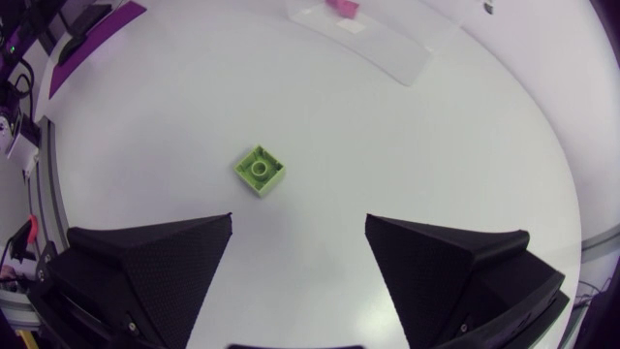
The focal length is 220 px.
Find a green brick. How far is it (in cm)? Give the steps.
Pixel: (259, 169)
Edges: (247, 184), (273, 157)
Size in pixels = √((273 - 247)² + (184 - 157)²) = 37 px
Actual size ≈ 3.3 cm
Depth = focal length · actual size / size in pixels = 220 · 3.3 / 37 = 19.6 cm
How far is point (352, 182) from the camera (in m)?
0.203
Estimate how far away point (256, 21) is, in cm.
30.5
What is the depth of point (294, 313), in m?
0.153
